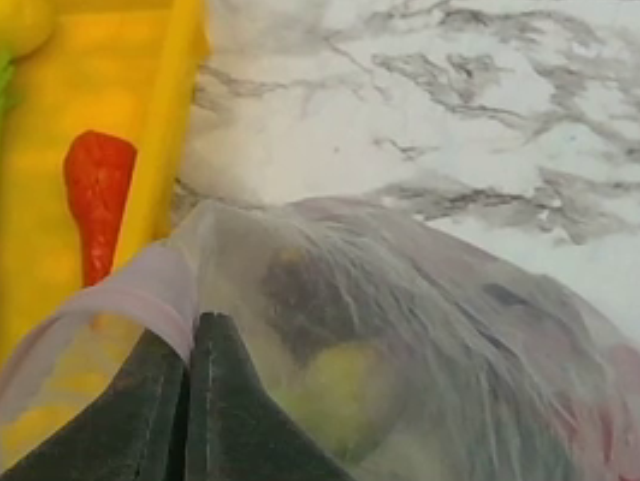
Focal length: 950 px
distance between the spot at pixel (172, 171) and the spot at pixel (492, 222) (inches): 6.3
the spot at pixel (542, 58) depth estimate (inches): 20.4
distance from camera to the spot at pixel (492, 222) (inches): 18.5
sensor-to-spot at pixel (629, 205) distance (inches): 18.3
deeper of the spot at pixel (20, 94) and the spot at pixel (172, 171): spot at pixel (20, 94)
camera range to the spot at pixel (246, 87) (inches): 21.1
